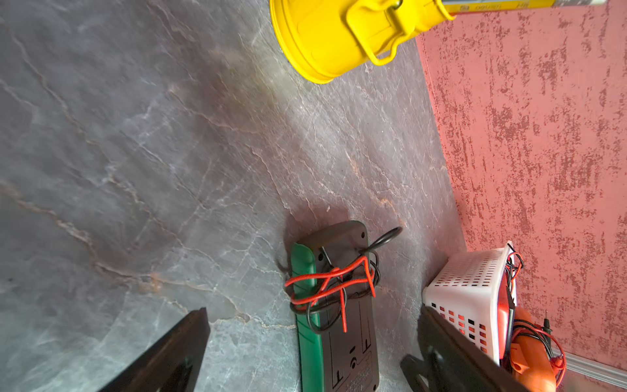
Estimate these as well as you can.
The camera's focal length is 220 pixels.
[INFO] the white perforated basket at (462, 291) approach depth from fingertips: 7 inches
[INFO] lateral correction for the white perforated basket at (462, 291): right
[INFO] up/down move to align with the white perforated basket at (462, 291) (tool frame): down: 7 inches
